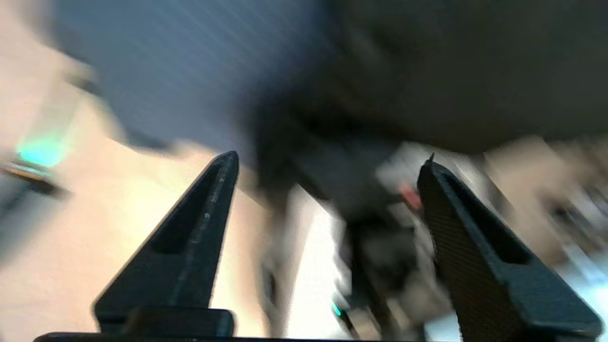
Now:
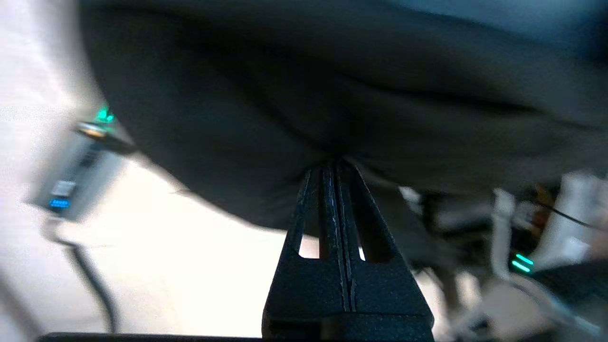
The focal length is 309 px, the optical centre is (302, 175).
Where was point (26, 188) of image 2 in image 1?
out of view
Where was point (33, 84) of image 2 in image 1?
out of view
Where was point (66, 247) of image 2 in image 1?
out of view
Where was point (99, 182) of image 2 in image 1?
[26, 227]
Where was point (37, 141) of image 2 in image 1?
out of view
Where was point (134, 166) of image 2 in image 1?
[69, 211]
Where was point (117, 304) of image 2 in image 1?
out of view
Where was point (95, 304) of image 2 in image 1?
out of view
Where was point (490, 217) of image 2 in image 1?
[416, 248]
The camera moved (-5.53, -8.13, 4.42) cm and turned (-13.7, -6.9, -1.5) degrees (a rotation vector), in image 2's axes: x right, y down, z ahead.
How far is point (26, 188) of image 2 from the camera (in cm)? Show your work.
Same point in image 1: out of view, so can't triangulate
Depth by eye ≈ 66.4 cm
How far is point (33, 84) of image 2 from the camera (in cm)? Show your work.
Same point in image 1: out of view, so can't triangulate
Depth by eye ≈ 57.8 cm
